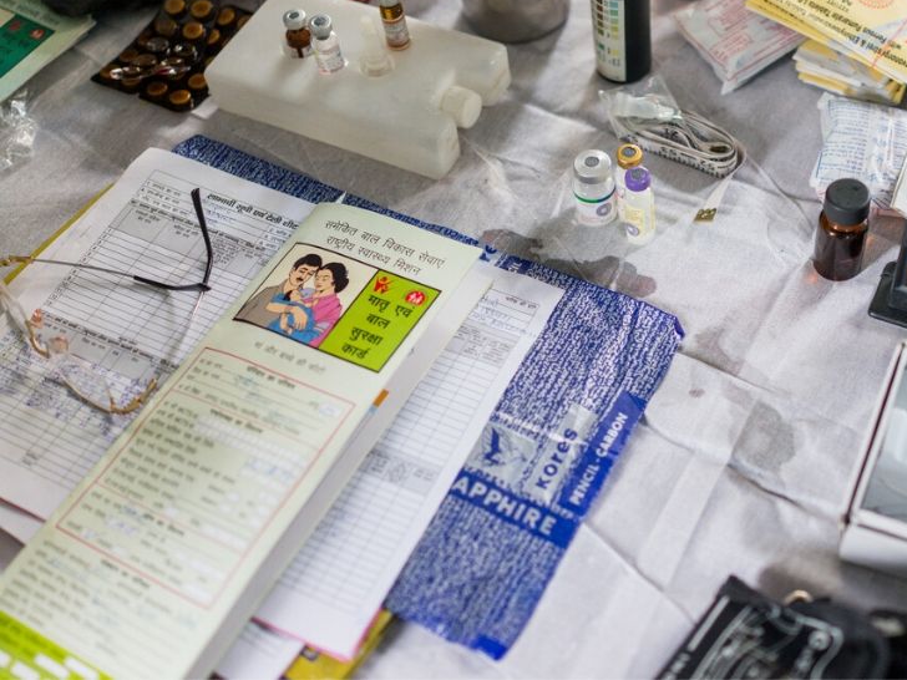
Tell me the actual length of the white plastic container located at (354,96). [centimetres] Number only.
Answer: 16.8
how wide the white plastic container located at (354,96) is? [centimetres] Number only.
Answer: 8.7
